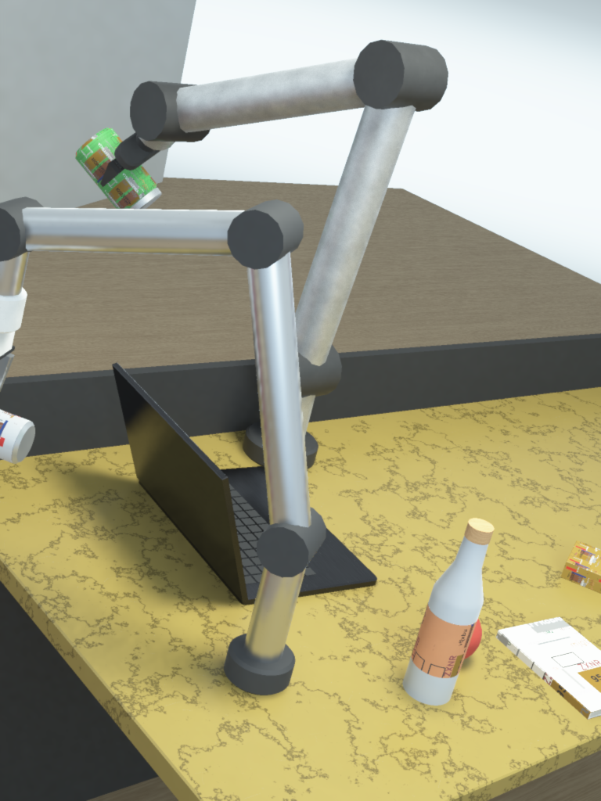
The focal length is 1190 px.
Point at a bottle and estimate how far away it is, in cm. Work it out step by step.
Location: (449, 620)
Edge pixels: (428, 603), (477, 619)
Size in pixels = √((477 − 428)² + (619 − 603)²) = 52 px
True size ≈ 5.9 cm
Distance from the camera = focal length × true size ÷ size in pixels = 1190 × 5.9 ÷ 52 = 135.0 cm
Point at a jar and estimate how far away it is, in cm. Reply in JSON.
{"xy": [124, 184], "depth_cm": 208.0}
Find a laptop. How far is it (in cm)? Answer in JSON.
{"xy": [210, 503], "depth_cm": 146.5}
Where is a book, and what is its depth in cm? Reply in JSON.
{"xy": [559, 661], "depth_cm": 153.7}
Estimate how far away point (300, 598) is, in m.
1.554
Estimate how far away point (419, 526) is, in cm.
181.4
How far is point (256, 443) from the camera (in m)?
1.874
